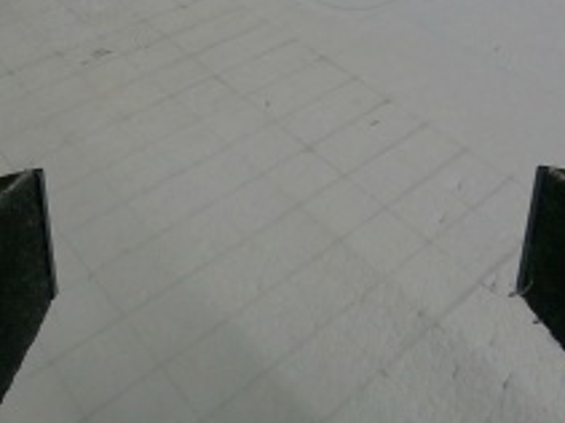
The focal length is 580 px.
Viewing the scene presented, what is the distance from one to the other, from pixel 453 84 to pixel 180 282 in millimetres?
153

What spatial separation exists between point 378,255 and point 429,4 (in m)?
0.171

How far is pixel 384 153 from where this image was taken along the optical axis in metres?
0.226

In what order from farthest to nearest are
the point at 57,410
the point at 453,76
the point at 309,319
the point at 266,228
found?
the point at 453,76
the point at 266,228
the point at 309,319
the point at 57,410

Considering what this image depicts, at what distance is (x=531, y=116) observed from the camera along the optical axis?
24.7 centimetres

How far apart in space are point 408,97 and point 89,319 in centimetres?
15.8

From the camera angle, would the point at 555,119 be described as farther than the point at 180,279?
Yes

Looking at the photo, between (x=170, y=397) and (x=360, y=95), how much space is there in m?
0.149

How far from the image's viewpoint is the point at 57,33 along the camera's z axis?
0.267m

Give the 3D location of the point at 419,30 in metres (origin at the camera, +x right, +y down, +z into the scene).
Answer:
(0.066, -0.088, 0.286)

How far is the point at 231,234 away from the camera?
7.66 inches

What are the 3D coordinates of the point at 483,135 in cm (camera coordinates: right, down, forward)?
(7.9, -3.1, 23.7)

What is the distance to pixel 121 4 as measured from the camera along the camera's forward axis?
28.8 cm

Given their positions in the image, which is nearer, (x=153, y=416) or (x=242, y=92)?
(x=153, y=416)

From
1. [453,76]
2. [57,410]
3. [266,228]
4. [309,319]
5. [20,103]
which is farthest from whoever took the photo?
[453,76]

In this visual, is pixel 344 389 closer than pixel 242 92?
Yes

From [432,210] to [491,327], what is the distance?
4.6 centimetres

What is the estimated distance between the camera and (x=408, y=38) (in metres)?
0.281

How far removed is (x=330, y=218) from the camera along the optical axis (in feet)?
0.665

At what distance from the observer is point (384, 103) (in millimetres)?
246

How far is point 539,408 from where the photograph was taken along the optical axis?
0.164 m

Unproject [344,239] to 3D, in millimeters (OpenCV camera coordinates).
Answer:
(20, 9, 197)

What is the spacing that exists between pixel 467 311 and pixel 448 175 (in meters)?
0.058
